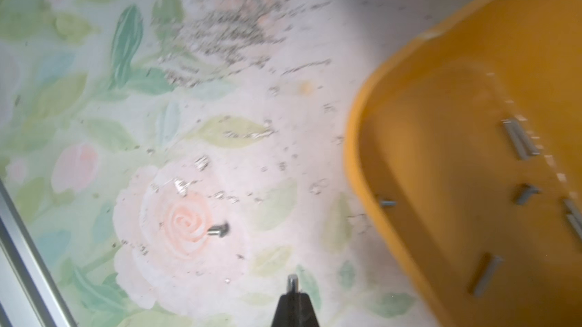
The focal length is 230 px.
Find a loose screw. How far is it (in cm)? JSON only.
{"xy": [219, 230], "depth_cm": 18.0}
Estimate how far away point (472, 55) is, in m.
0.177
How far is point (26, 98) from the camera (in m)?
0.186
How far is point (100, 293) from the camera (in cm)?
18.0
